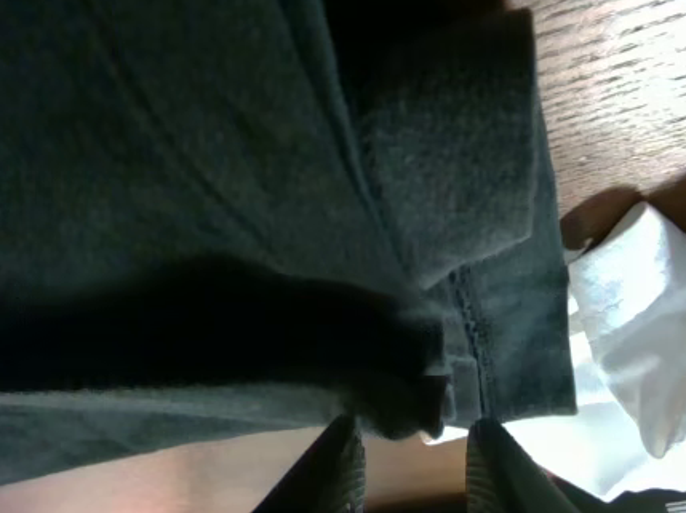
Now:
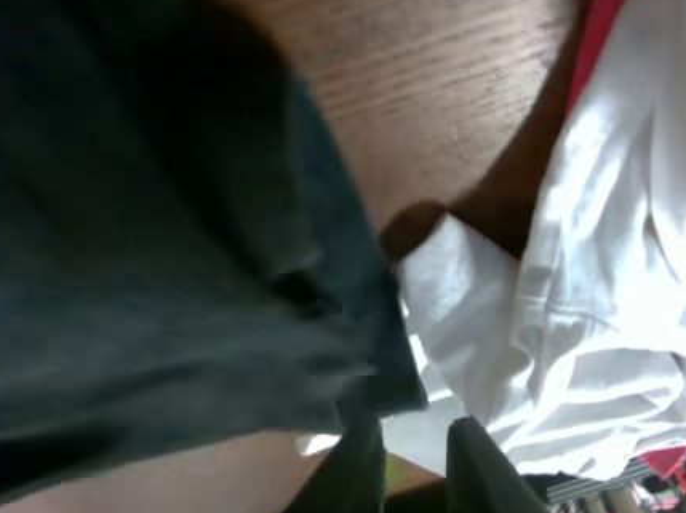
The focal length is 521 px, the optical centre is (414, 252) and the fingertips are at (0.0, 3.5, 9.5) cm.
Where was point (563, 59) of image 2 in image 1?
out of view
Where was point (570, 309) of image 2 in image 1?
out of view
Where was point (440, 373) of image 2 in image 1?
[610, 383]
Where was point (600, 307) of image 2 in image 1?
out of view
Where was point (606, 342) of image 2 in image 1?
out of view
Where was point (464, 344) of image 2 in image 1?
[645, 354]
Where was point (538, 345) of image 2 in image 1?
out of view
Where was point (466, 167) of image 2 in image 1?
[682, 149]
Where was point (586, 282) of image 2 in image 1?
out of view
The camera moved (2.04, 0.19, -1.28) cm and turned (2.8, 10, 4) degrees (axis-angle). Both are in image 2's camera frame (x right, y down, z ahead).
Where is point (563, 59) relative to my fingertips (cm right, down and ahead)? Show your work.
Same point in image 1: out of view, so can't triangulate
Depth by eye ≈ 10.5 cm
Right of the camera = (x - centre x) × depth / focal length = (563 - 414) × 10.5 / 521 = 3.0 cm
Down from the camera = (y - centre y) × depth / focal length = (59 - 252) × 10.5 / 521 = -3.9 cm
From the fingertips = (right, down, depth) - fingertips = (3.0, -3.9, 10.5) - (0.0, 3.5, 9.5) = (3.0, -7.4, 1.0) cm
If I closed now, would that point be between the fingertips? no
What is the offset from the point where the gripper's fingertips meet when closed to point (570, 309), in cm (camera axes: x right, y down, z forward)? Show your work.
Same point in image 1: out of view, so can't triangulate
Depth by eye ≈ 13.0 cm
Right of the camera = (x - centre x) × depth / focal length = (570 - 414) × 13.0 / 521 = 3.9 cm
Down from the camera = (y - centre y) × depth / focal length = (309 - 252) × 13.0 / 521 = 1.4 cm
From the fingertips = (right, down, depth) - fingertips = (3.9, 1.4, 13.0) - (0.0, 3.5, 9.5) = (3.9, -2.1, 3.5) cm
If I closed now, would that point be between the fingertips? no
